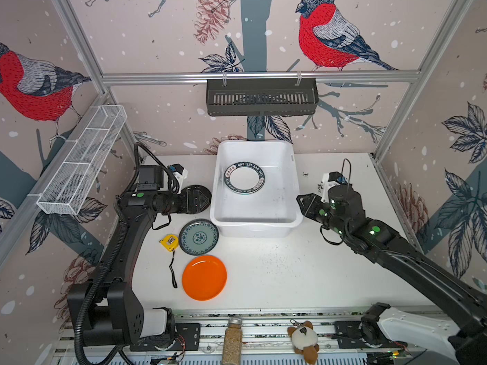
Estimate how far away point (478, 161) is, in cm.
70.5
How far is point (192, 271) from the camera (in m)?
0.86
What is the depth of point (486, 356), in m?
0.39
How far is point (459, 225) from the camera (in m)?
0.78
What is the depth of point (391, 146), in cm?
118.2
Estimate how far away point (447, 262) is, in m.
0.84
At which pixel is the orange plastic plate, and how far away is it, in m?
(204, 278), 0.848 m
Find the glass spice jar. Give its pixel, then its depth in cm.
(234, 330), 71.9 cm
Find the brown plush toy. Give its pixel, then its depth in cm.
(304, 338), 71.7 cm
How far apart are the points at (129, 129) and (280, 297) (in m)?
0.95
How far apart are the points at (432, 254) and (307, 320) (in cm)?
53.4
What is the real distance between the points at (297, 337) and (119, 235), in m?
0.58
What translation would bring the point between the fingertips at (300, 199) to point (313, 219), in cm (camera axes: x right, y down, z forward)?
1.6, 4.7, -9.1
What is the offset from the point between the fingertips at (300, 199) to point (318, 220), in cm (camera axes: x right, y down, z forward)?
3.1, 5.0, -9.3
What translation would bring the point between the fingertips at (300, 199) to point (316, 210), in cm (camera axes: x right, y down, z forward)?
2.2, 2.3, -10.6
